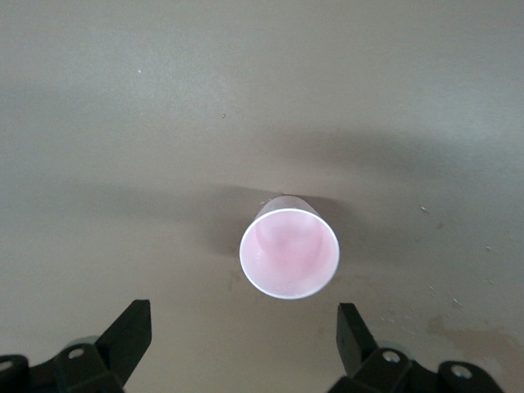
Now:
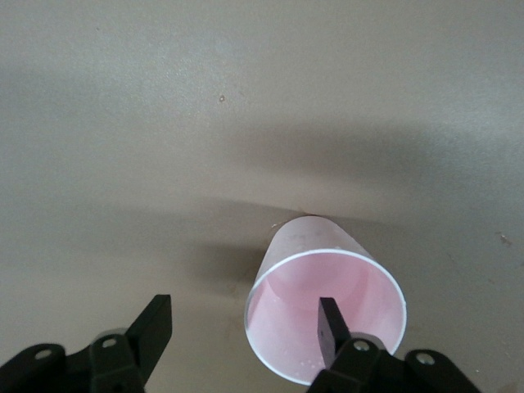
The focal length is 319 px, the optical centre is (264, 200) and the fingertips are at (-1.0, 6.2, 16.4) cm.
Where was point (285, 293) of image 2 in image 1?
[266, 246]
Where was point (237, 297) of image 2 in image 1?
[237, 256]
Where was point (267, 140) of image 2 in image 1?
[256, 143]
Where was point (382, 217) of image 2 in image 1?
[339, 195]
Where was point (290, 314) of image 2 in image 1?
[272, 264]
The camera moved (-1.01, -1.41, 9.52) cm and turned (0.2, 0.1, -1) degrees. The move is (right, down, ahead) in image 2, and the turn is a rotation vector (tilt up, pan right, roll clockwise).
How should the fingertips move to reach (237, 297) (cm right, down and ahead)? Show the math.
In image 1: (237, 256)
Lens distortion: small
Corrected for the turn = (237, 256) rotated by (-0.2, -0.1, 1) degrees = (235, 257)
Disparity in y = 257 - 297 = -40 px
Pixels from centre = 257 - 200 = 57 px
Depth = (focal length * move down - pixels from centre * move ahead) / disparity = (319 * (-1.41) - 57 * 9.52) / (-40) = (-449.79 - 542.64) / (-40) = -992.43 / (-40) = 24.8 cm
Right of the camera = (x - centre x) * depth / focal length = (237 - 264) * 24.8 / 319 = -2.1 cm
Down from the camera = (y - centre y) * depth / focal length = (297 - 200) * 24.8 / 319 = 7.5 cm
From the fingertips = (right, down, depth) - fingertips = (-2.1, 7.5, 24.8) - (-1.0, 6.2, 16.4) = (-1.1, 1.3, 8.4) cm
Between the fingers? no
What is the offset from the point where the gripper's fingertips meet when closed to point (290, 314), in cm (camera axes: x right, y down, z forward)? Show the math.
In image 1: (272, 264)
Lens distortion: small
Corrected for the turn = (272, 264) rotated by (-0.2, -0.1, 1) degrees = (270, 265)
Disparity in y = 265 - 314 = -49 px
Pixels from centre = 265 - 200 = 65 px
Depth = (focal length * move down - pixels from centre * move ahead) / disparity = (319 * (-1.41) - 65 * 9.52) / (-49) = (-449.79 - 618.8) / (-49) = -1068.59 / (-49) = 21.8 cm
Right of the camera = (x - centre x) * depth / focal length = (290 - 264) * 21.8 / 319 = 1.8 cm
Down from the camera = (y - centre y) * depth / focal length = (314 - 200) * 21.8 / 319 = 7.8 cm
From the fingertips = (right, down, depth) - fingertips = (1.8, 7.8, 21.8) - (-1.0, 6.2, 16.4) = (2.8, 1.6, 5.4) cm
Between the fingers? no
